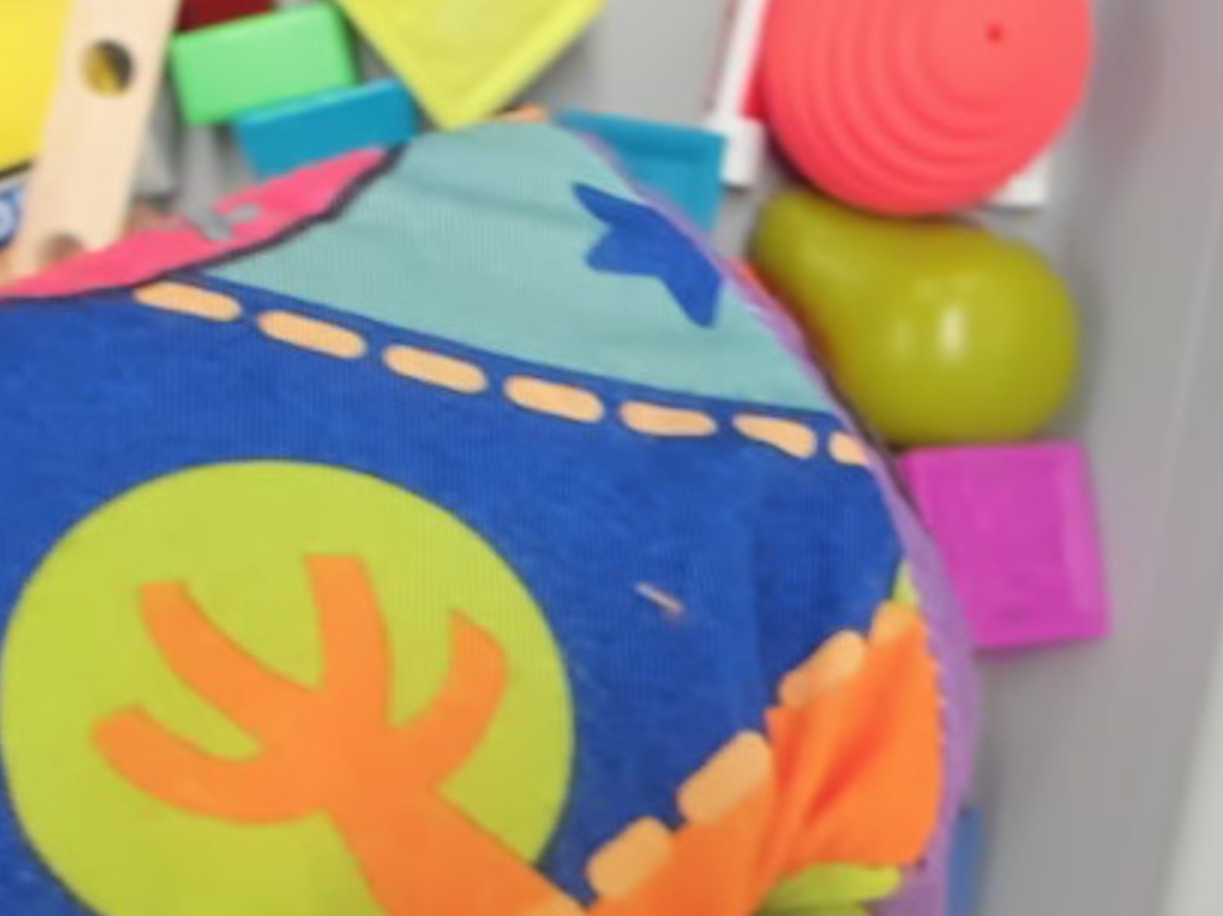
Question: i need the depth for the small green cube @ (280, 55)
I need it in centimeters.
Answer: The camera is 40.0 cm from the small green cube @ (280, 55).

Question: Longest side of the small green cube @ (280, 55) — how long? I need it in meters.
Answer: Around 0.047 m, longest side.

